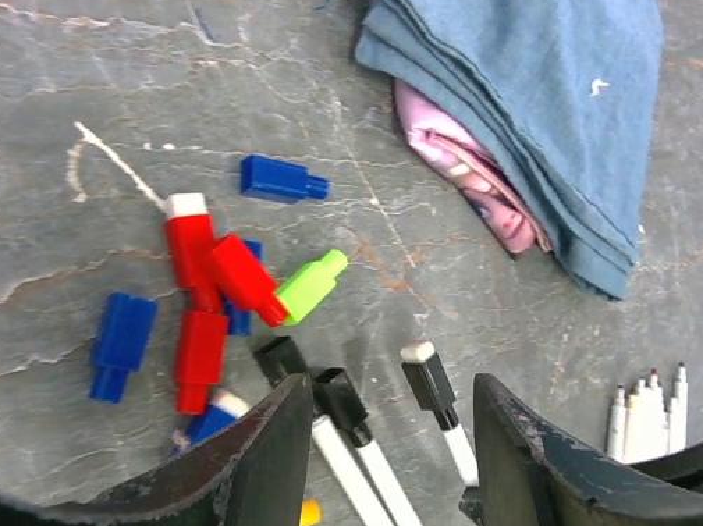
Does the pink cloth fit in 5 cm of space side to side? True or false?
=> True.
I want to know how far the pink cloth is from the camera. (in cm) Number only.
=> 25.1
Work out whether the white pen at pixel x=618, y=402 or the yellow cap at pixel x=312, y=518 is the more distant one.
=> white pen
